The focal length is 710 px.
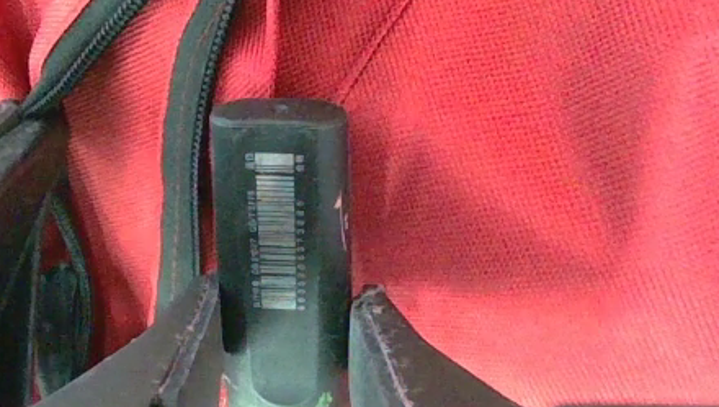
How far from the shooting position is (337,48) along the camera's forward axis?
0.135m

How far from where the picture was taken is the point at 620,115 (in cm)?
12.3

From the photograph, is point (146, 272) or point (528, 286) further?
point (146, 272)

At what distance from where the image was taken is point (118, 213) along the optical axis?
0.172m

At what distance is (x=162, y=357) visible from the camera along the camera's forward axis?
3.83 inches

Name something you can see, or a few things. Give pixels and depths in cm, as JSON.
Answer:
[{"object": "black marker", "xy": [280, 221], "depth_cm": 12.3}]

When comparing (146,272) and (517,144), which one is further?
(146,272)

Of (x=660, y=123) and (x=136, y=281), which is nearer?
(x=660, y=123)

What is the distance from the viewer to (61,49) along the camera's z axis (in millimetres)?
152

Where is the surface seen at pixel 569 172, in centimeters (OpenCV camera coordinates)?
(3.6, -0.5, 12.8)

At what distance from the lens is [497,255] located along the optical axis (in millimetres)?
136

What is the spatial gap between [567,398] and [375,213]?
2.03 inches

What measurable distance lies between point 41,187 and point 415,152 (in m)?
0.090

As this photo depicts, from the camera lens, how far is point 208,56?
0.135 m

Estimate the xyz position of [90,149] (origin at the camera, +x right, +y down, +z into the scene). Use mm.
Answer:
(-66, -13, 169)

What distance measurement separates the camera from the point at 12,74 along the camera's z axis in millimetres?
165

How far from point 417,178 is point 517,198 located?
0.019 meters
